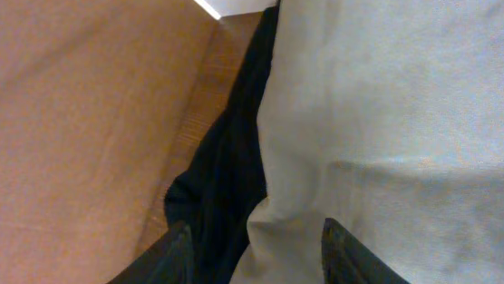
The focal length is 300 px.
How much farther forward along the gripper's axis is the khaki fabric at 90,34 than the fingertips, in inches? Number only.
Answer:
7.6
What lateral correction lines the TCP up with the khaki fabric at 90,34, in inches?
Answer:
left by 5.8
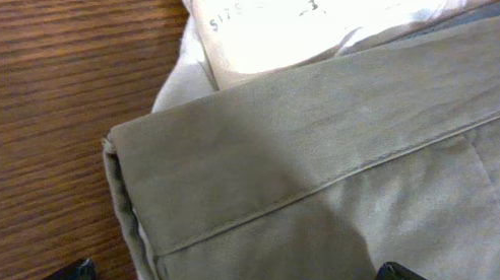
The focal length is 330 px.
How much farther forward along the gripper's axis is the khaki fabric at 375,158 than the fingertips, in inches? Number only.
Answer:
0.9
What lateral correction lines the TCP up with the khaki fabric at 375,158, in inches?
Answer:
right by 1.7
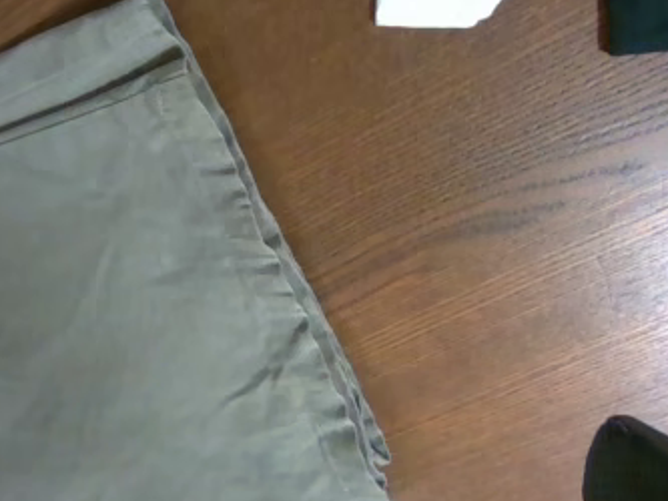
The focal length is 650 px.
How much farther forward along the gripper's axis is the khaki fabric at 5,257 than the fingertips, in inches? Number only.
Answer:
8.1
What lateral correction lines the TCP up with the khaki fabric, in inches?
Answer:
left by 5.4
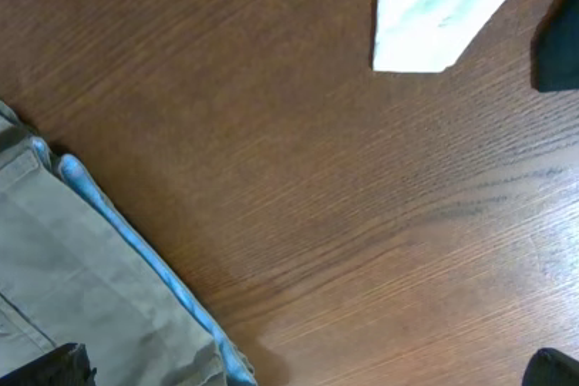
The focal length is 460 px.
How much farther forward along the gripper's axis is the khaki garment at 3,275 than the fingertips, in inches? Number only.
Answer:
7.9
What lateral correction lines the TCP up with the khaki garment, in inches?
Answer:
left by 8.6
